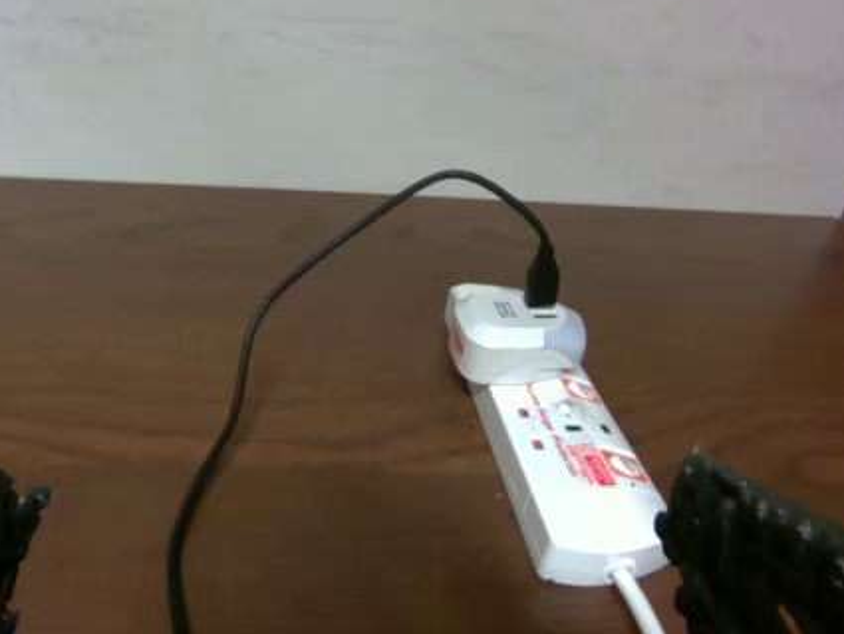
the white adapter @ (586, 501) camera depth: 0.276 meters.
length (the white adapter @ (586, 501)): 0.156 meters.
